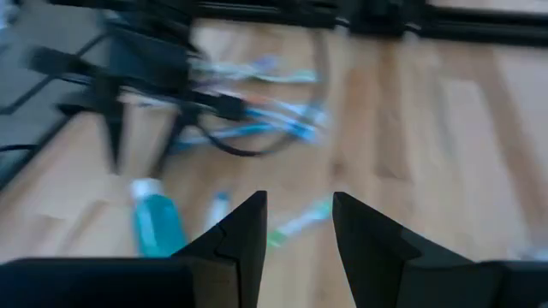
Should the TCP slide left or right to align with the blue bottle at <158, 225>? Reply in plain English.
In the photo, the blue bottle at <158, 225> is found to the left of the gripper.
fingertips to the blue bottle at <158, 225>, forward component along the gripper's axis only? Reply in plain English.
Only counting the approach direction, the blue bottle at <158, 225> is forward of the fingertip plane by 104 millimetres.
